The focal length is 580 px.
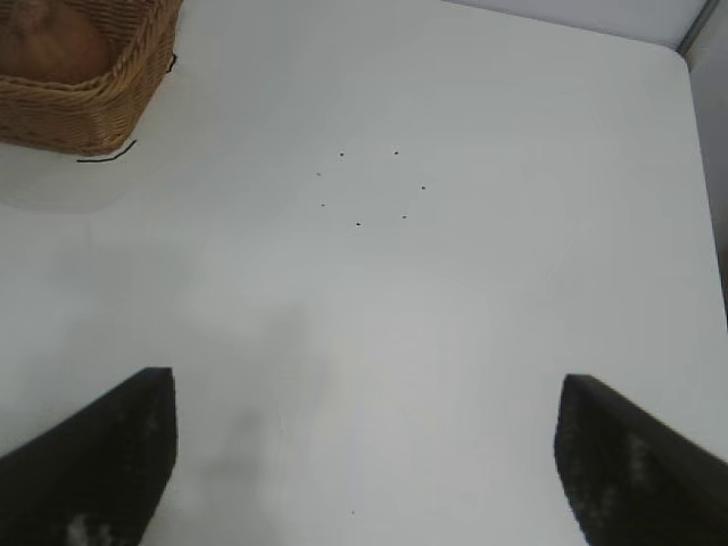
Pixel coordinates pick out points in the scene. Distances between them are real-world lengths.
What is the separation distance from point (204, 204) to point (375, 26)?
0.290 meters

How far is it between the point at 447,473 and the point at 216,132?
13.87 inches

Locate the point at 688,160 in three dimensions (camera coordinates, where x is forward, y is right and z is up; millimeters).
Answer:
(538, 293, 91)

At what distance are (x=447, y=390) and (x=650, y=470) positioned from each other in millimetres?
297

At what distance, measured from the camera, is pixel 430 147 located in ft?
1.754

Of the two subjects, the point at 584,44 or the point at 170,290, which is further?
the point at 584,44

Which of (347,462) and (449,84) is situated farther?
(449,84)

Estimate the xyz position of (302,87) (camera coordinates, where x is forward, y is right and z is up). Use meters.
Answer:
(0.569, -0.064, 0.169)

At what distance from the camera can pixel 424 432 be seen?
0.361 meters

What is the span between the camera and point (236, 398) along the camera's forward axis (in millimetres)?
367

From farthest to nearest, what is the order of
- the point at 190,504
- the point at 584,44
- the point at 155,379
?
1. the point at 584,44
2. the point at 190,504
3. the point at 155,379

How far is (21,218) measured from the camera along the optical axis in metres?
0.447

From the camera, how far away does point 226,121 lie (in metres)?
0.537

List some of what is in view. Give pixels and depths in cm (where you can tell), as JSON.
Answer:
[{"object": "orange", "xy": [51, 40]}, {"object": "basket", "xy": [67, 113], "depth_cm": 42.0}]

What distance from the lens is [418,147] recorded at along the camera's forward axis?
53.4cm

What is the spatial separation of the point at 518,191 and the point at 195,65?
0.336 m

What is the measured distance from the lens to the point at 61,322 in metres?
0.394

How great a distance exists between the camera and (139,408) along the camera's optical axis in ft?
0.334
